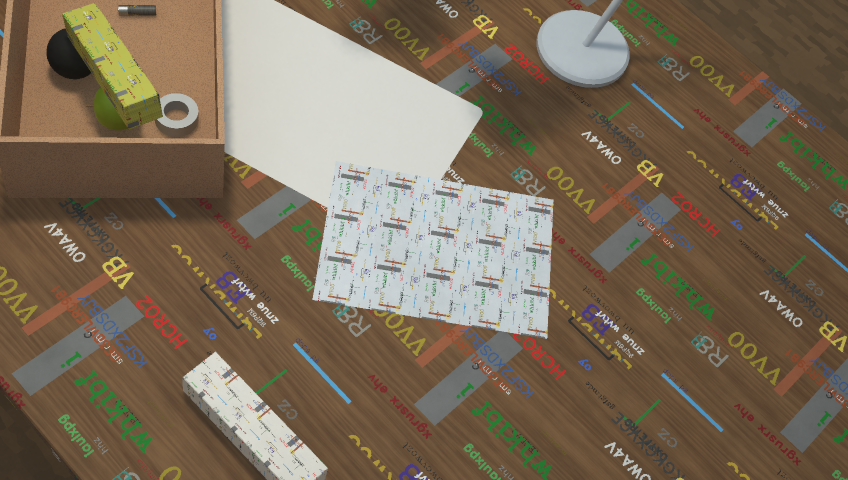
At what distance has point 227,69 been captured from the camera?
156.0 centimetres

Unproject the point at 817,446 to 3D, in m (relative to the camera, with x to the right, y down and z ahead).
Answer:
(0.489, 0.257, 1.421)

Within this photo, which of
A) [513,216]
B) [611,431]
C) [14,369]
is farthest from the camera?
[513,216]

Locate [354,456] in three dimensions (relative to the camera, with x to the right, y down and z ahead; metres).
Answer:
(-0.080, 0.249, 1.313)

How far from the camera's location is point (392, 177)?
1.52 metres

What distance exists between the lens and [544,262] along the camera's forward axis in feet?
4.88

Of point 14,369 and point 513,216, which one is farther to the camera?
point 513,216

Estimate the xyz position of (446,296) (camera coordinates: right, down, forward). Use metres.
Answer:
(0.028, 0.071, 1.439)

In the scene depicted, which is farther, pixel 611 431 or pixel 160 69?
pixel 160 69

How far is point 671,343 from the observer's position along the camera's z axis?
146.0 cm

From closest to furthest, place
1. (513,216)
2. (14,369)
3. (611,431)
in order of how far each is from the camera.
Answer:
(14,369) < (611,431) < (513,216)

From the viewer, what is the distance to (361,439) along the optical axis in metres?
1.32

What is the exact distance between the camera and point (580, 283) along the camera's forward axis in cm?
148.3

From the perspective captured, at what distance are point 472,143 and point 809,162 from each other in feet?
1.64

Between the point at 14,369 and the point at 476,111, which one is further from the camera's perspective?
the point at 476,111

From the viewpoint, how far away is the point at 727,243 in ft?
5.10

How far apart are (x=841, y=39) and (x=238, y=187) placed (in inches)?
72.53

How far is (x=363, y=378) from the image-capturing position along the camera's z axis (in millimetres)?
1364

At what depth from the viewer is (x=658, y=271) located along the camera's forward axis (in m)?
1.51

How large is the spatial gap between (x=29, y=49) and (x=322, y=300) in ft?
1.73

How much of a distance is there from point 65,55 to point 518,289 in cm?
64.9

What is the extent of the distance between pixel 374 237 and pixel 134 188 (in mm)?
305

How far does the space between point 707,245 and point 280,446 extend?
2.135ft
